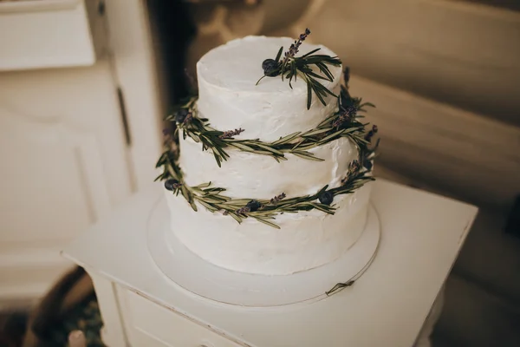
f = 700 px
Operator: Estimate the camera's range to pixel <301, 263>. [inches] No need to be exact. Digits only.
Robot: 35
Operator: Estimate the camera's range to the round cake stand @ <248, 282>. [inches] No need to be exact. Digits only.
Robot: 35
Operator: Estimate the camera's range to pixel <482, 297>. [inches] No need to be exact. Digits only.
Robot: 47
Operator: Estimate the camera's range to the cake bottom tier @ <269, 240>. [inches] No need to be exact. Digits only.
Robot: 34
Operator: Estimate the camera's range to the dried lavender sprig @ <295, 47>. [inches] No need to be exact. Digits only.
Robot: 33
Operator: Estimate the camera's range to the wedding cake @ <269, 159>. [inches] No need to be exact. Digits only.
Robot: 33
